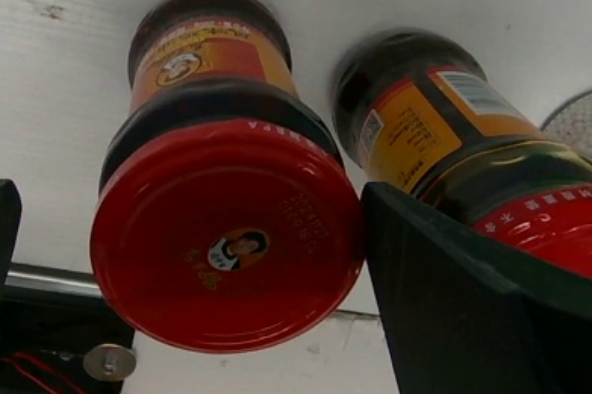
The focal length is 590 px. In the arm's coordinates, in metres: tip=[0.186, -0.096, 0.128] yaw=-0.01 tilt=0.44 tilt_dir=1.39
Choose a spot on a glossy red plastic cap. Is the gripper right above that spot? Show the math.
Glossy red plastic cap: at (227, 237)
Spot straight below the gripper: (188, 191)
Error right in the image ~ 0.008 m
Error up in the image ~ 0.000 m
Image right, in the arm's axes = (cos(yaw), sin(yaw)) = (cos(-0.01), sin(-0.01)) = (1.000, -0.010)
Image up, in the arm's axes = (-sin(yaw), cos(yaw)) = (0.010, 1.000)
Move = error right * image right + error up * image up = 0.008 * (1.000, -0.010) + 0.000 * (0.010, 1.000) = (0.008, 0.000) m
Target = tip + move = (0.186, -0.096) + (0.008, 0.000) = (0.194, -0.096) m
Length of the move = sqrt(0.008**2 + 0.000**2) = 0.008 m
Lined up (within 0.02 m)? 0.008 < 0.02, so yes
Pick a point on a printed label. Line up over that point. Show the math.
Printed label: at (214, 62)
Spot straight below the gripper: (188, 191)
Error right in the image ~ 0.009 m
Error up in the image ~ 0.023 m
Image right, in the arm's axes = (cos(yaw), sin(yaw)) = (cos(-0.01), sin(-0.01)) = (1.000, -0.010)
Image up, in the arm's axes = (-sin(yaw), cos(yaw)) = (0.010, 1.000)
Move = error right * image right + error up * image up = 0.009 * (1.000, -0.010) + 0.023 * (0.010, 1.000) = (0.009, 0.023) m
Target = tip + move = (0.186, -0.096) + (0.009, 0.023) = (0.195, -0.073) m
Length of the move = sqrt(0.009**2 + 0.023**2) = 0.025 m
Lined up already (within 0.02 m)? 0.025 >= 0.02, so no
